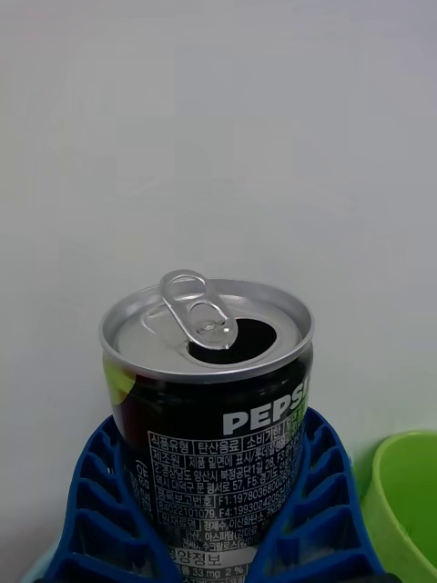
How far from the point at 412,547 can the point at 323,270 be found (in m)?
0.184

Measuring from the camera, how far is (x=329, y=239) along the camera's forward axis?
0.208 meters

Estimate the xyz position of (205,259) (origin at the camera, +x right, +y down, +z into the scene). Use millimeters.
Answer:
(-6, -18, 187)

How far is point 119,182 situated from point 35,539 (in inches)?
8.67

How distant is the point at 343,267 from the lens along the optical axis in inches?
8.63

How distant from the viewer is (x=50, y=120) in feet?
0.471

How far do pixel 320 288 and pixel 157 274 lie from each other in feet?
0.333

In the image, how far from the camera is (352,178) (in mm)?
198

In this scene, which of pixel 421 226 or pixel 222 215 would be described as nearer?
pixel 222 215

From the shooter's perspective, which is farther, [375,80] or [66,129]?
[375,80]

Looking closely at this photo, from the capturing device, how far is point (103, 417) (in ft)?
0.669

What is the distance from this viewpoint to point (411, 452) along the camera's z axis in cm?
30.9

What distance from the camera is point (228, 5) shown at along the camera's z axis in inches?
5.93

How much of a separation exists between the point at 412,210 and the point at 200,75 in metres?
0.151

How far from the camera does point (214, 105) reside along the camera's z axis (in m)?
0.162

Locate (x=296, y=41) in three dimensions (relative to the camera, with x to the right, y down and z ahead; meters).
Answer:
(0.037, -0.116, 0.164)

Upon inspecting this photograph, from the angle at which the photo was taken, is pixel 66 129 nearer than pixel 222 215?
Yes

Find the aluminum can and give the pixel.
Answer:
(211, 411)
